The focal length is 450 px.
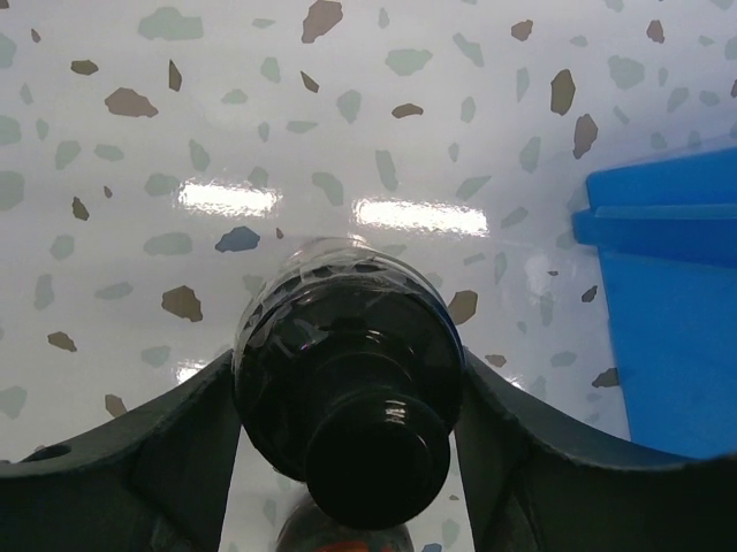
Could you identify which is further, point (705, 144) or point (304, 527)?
point (705, 144)

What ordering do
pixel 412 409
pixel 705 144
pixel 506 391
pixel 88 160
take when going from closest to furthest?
pixel 412 409 < pixel 506 391 < pixel 88 160 < pixel 705 144

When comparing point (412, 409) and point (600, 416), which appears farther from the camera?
point (600, 416)

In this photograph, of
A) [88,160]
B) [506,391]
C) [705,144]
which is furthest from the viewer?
[705,144]

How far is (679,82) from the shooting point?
0.711 feet

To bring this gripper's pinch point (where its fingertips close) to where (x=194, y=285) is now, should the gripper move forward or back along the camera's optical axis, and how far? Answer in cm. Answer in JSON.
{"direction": "forward", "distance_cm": 5.5}

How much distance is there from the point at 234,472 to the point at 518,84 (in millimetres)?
230

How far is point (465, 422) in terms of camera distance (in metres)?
0.118

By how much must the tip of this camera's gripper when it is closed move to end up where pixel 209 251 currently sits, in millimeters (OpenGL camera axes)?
(-67, 37, -54)

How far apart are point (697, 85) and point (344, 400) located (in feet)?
0.799

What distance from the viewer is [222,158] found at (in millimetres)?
197

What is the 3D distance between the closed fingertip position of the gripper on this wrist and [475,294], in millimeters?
93

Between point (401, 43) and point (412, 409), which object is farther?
point (401, 43)

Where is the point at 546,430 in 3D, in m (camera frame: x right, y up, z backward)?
(0.030, -0.027, -0.080)

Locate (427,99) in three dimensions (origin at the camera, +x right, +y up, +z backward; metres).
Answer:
(0.024, 0.082, -0.204)

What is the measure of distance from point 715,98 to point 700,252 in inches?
5.14

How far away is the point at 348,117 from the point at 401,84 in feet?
0.093

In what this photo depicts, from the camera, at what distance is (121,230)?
0.197 m

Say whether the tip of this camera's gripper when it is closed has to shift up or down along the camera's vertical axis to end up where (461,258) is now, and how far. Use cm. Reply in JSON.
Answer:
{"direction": "up", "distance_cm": 3.5}

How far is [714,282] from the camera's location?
0.148m

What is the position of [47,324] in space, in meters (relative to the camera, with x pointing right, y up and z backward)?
(-0.147, -0.020, -0.198)

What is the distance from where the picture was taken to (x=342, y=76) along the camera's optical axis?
199 millimetres

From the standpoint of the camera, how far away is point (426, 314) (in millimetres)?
106

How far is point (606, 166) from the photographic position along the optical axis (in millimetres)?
218

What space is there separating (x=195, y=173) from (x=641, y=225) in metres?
0.183

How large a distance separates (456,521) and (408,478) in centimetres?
18.1

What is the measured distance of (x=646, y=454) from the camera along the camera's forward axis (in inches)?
2.51
